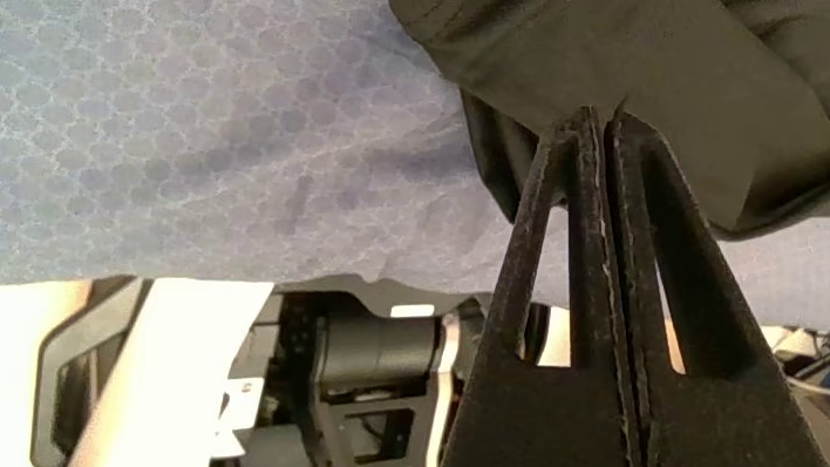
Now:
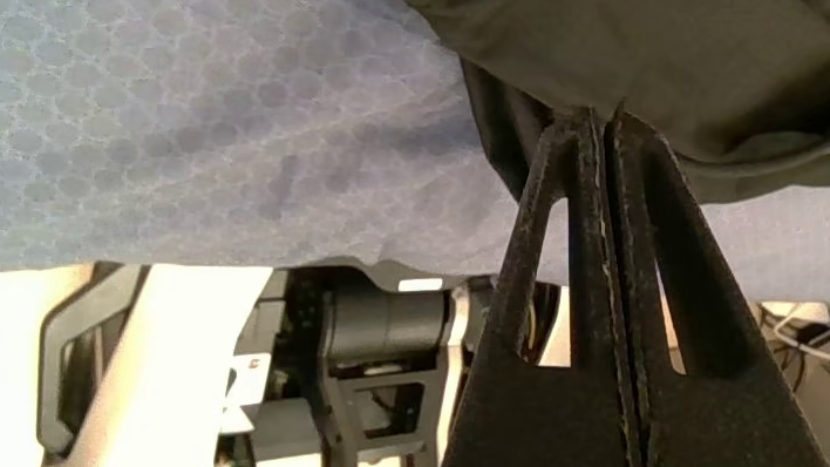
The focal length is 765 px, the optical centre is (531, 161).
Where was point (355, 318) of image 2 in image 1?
[348, 343]
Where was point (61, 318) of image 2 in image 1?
[59, 339]
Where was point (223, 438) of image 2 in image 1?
[214, 462]
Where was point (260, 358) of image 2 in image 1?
[253, 382]
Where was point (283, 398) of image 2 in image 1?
[273, 424]
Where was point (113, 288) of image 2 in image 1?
[111, 310]
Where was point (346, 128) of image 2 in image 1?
[356, 152]
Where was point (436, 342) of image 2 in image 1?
[427, 368]
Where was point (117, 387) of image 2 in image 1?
[113, 407]
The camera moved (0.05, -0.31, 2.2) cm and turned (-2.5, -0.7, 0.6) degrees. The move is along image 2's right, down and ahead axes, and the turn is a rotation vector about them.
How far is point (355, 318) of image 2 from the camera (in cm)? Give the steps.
In image 1: (348, 343)
Lens distortion: small
With the camera's turn undone = (348, 343) rotated by (2.5, 0.7, -0.6) degrees = (361, 309)
Parallax in y = 309 - 318 = -9 px, too small to triangulate
Depth by eye ≈ 75.1 cm
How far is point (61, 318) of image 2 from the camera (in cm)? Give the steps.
In image 1: (59, 339)
Lens distortion: small
With the camera's turn undone = (59, 339) rotated by (2.5, 0.7, -0.6) degrees = (78, 308)
Parallax in x = 78 - 61 = 17 px
Pixels from centre = 78 - 531 = -453 px
Depth = (focal length × move right - pixels from centre × move ahead) / parallax = (765 × 0.05 - (-453) × 2.2) / 17 = (38.25 - (-996.6)) / 17 = 1034.85 / 17 = 60.9 cm
